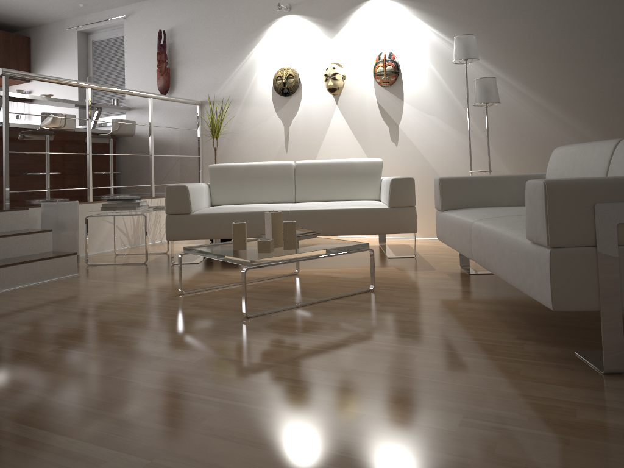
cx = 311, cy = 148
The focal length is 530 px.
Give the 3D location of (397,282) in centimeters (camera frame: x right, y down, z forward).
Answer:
(48, 75, 299)

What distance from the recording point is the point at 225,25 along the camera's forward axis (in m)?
5.93

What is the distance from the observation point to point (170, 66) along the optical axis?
628cm

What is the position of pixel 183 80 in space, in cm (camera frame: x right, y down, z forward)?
(-149, -79, 618)

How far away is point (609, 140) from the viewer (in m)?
2.58

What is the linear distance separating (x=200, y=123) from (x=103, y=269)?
2.53 meters

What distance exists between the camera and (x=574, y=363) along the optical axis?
167 centimetres

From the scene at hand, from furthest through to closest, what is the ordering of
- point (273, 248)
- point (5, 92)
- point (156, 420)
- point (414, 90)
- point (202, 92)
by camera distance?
point (202, 92) → point (414, 90) → point (5, 92) → point (273, 248) → point (156, 420)

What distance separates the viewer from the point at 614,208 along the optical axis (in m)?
1.59

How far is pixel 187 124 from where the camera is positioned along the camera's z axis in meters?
6.14

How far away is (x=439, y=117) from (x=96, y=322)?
340cm

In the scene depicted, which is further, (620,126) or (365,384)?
(620,126)

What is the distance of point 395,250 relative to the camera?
13.9 feet

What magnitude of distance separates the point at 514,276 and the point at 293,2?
4.25 m

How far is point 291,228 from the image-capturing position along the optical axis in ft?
8.71

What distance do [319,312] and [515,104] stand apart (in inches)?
116

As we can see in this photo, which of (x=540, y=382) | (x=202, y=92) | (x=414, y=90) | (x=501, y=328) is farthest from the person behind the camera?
(x=202, y=92)

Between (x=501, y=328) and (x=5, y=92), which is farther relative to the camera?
(x=5, y=92)

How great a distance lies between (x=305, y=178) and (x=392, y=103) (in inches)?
48.5

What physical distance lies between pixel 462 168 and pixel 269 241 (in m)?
2.65

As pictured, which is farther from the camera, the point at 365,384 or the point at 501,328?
the point at 501,328

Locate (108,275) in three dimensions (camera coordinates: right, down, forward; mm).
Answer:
(-1354, 841, 3545)

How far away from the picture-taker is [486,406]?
4.55 feet
